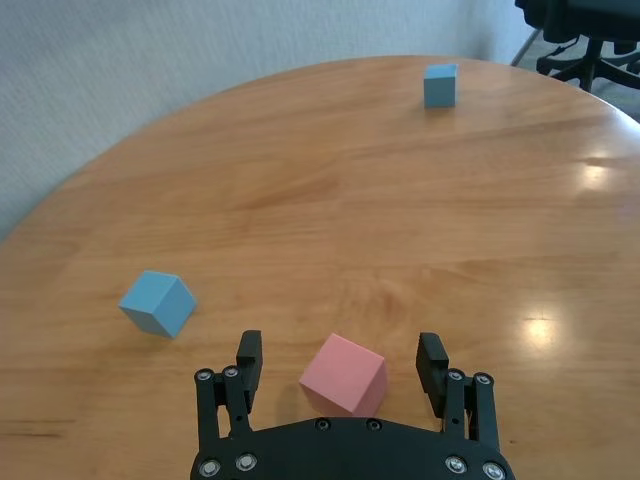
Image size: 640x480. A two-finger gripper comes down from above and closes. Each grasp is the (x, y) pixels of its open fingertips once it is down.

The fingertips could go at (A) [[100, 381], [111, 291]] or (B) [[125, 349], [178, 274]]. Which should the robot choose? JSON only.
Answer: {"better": "B", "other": "misses"}

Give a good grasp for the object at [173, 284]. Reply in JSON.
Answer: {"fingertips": [[130, 364], [172, 268]]}

